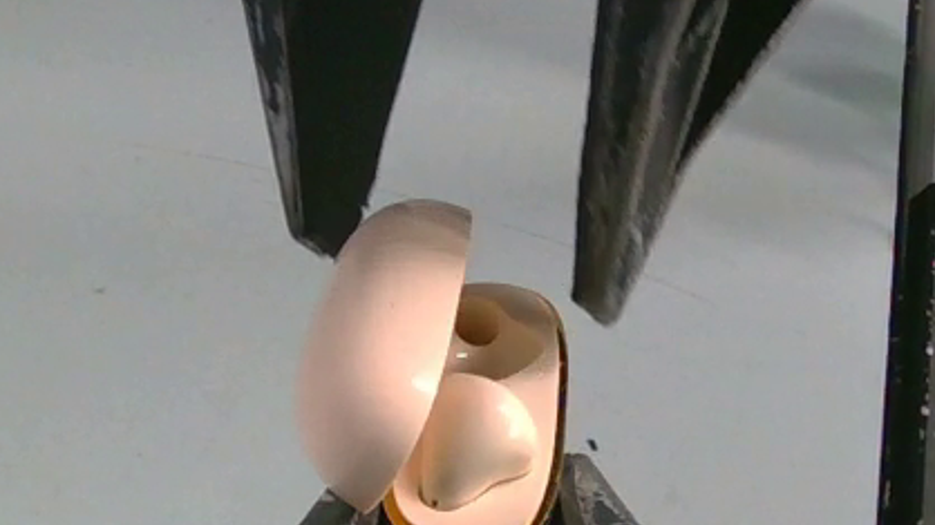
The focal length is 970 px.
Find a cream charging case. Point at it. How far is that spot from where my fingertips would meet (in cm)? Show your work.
Where the fingertips would meet: pixel (479, 479), depth: about 14.9 cm
Cream charging case: pixel (432, 367), depth: about 11.2 cm
Ahead = object depth - fingertip depth = 11.2 - 14.9 = -3.7 cm
Right of the fingertips: about -0.5 cm
Down from the fingertips: about -1.8 cm
Straight-line distance = sqrt(ahead^2 + right^2 + down^2) = sqrt((-3.7)^2 + (-0.5)^2 + (-1.8)^2) = 4.1 cm
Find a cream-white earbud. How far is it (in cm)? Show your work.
Pixel: (479, 432)
Opposite edges: (459, 505), (499, 384)
Span in the image = sqrt((499 - 459)^2 + (505 - 384)^2) = 127 px
Actual span: about 1.6 cm
Depth = focal length * actual span / span in the image = 970 * 1.6 / 127 = 12.2 cm
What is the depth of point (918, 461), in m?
0.45
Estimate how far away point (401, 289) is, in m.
0.12
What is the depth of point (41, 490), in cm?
33.7
